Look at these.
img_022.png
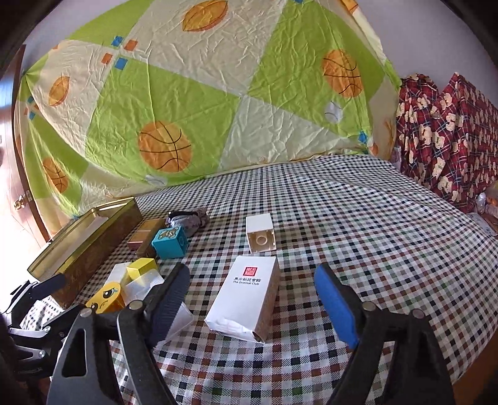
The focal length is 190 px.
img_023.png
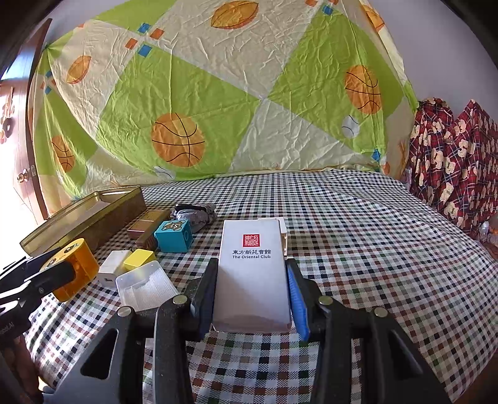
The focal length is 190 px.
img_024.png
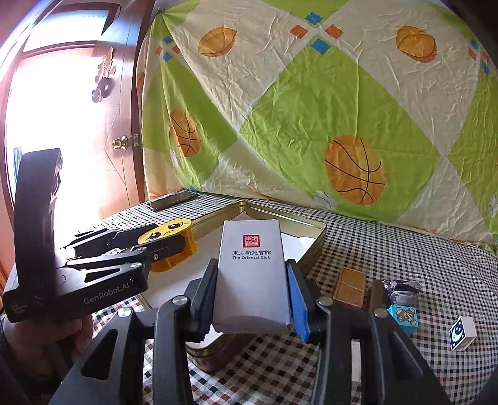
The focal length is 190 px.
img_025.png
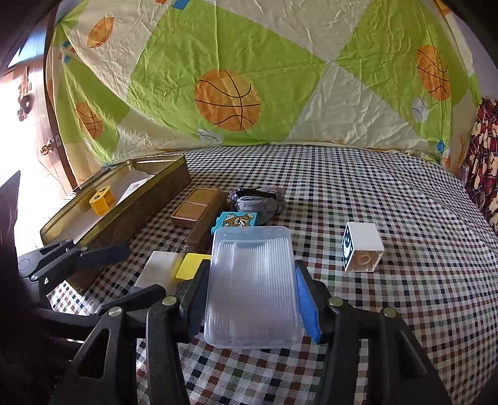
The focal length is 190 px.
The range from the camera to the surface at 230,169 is 0.367 metres.
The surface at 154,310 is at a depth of 0.067 metres.
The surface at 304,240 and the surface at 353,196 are 0.119 metres apart.
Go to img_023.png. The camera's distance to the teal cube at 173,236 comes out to 0.218 metres.
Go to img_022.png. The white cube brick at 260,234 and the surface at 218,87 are 0.409 metres apart.
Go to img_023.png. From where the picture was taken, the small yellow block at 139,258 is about 0.177 metres away.
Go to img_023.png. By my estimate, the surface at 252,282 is 0.100 metres from the camera.
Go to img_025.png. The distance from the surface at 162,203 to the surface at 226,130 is 0.252 metres.
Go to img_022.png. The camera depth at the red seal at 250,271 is 0.163 metres.
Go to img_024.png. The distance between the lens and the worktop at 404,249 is 0.306 metres.
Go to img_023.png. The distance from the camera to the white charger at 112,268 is 0.164 metres.
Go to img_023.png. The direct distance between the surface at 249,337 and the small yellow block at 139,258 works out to 0.139 metres.
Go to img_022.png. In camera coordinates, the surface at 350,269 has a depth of 0.171 metres.
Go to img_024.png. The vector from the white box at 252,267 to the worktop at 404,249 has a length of 0.384 metres.
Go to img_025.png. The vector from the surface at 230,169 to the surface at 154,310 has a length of 0.326 metres.
